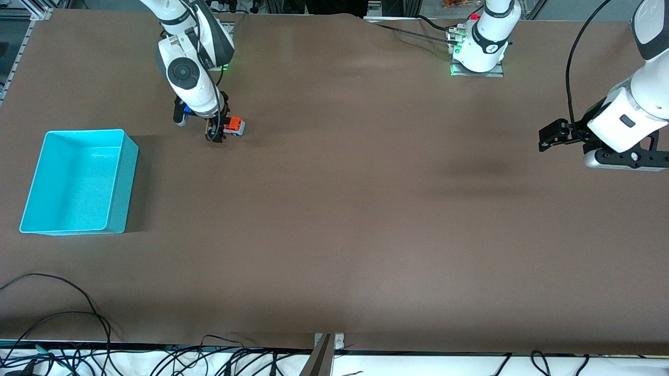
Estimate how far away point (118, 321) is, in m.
0.98
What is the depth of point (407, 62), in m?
1.25
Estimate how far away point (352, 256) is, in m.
1.03
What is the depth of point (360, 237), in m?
1.05
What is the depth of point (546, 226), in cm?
106.5
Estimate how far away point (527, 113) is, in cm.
118.4
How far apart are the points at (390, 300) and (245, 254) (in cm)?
45.2
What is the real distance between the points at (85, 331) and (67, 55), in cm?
100.1
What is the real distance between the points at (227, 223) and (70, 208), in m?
0.51
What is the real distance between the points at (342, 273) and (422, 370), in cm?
34.1
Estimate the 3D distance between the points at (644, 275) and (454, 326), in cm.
60.5
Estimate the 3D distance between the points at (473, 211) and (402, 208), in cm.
22.4
